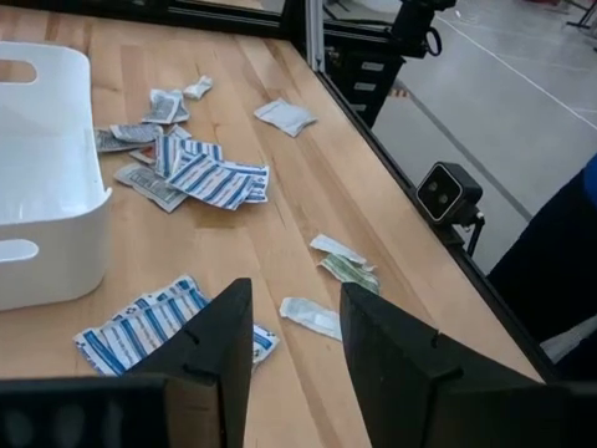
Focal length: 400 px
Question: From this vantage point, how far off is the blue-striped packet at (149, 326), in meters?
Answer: 0.24 m

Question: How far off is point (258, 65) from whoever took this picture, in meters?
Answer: 0.57 m

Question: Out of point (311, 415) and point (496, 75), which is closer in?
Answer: Point (311, 415)

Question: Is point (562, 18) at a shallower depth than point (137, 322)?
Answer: Nope

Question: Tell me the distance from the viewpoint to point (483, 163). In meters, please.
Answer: 2.42 m

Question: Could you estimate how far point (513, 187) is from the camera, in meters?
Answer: 2.32 m

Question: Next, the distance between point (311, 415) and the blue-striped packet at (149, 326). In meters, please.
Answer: 0.11 m

